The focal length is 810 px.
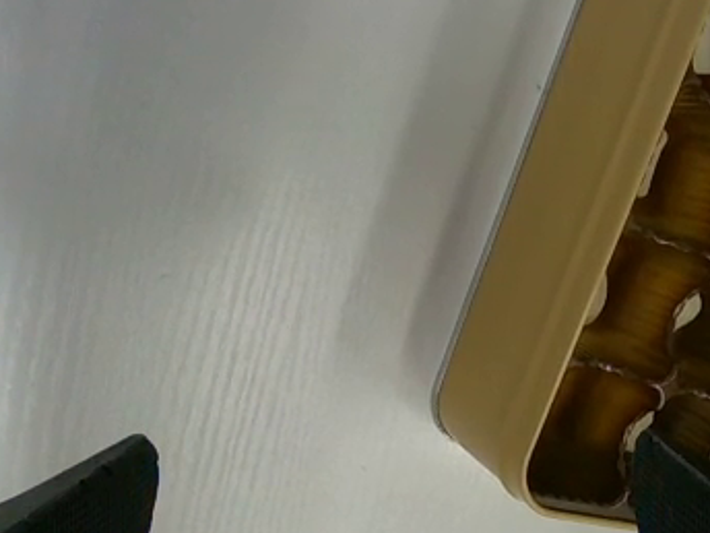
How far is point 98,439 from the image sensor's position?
0.239m

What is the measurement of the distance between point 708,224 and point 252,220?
0.144 meters

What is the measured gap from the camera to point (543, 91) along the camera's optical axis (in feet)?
0.872

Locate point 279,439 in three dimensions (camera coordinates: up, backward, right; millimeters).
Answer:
(-56, -262, -24)

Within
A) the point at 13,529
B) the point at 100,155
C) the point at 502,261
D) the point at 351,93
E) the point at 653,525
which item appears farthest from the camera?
the point at 502,261

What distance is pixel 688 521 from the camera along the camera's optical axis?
11.2cm

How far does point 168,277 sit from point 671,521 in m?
0.159

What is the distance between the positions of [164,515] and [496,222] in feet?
0.471

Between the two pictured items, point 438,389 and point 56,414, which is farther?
point 438,389

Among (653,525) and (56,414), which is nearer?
(653,525)

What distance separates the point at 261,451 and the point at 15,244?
0.319ft

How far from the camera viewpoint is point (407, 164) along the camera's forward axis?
0.835 feet

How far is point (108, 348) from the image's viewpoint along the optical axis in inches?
9.21

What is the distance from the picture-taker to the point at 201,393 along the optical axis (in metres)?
0.248

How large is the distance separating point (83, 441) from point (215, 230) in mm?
73

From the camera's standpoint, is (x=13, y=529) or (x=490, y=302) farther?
(x=490, y=302)

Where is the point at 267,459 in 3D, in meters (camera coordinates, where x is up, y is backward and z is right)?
(-0.063, -0.262, -0.029)

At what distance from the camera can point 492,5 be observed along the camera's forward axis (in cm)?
25.2

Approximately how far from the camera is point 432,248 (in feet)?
0.870

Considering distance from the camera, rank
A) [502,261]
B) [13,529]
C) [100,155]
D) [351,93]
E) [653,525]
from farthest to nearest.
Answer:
[502,261]
[351,93]
[100,155]
[653,525]
[13,529]

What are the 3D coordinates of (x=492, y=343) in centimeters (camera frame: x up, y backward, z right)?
(-2.5, -25.8, 4.4)

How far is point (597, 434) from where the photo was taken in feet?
0.896

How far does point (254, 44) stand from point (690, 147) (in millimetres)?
141
